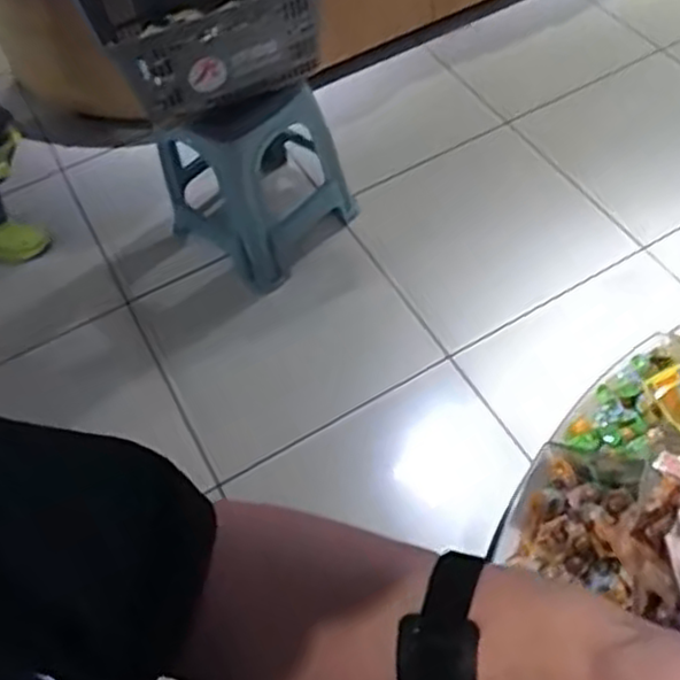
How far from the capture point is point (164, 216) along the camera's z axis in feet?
6.688

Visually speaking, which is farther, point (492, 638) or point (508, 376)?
point (508, 376)

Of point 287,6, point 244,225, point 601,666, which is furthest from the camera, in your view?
point 244,225

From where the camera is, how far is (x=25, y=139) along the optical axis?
2.263 m

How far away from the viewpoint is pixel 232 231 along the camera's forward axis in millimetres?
2008

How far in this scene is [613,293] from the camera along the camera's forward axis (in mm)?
1984

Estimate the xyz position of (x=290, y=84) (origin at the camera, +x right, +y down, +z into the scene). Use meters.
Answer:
(-0.103, -0.545, 1.670)

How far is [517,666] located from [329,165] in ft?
5.324

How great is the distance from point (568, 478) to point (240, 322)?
1.105 meters

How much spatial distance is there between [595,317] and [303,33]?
1.022 m

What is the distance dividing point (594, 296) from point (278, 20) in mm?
1021

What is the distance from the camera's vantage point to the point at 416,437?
1786 millimetres

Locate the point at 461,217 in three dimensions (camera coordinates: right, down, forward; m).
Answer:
(0.345, -0.345, 2.188)

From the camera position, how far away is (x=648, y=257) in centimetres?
194.5

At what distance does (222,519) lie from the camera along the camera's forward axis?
39.1 centimetres

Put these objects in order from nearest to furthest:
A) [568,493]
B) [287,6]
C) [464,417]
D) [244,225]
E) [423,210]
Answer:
1. [568,493]
2. [287,6]
3. [464,417]
4. [244,225]
5. [423,210]

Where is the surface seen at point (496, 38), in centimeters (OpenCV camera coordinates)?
(48.7, -93.0, 236.0)

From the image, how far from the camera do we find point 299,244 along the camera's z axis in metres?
2.027

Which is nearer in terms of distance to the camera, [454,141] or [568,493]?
[568,493]

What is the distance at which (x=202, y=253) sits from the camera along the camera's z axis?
6.688 ft

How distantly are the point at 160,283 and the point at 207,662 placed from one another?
1.742 m

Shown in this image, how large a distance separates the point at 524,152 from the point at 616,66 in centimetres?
44.0

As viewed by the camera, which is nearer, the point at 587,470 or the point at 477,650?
the point at 477,650
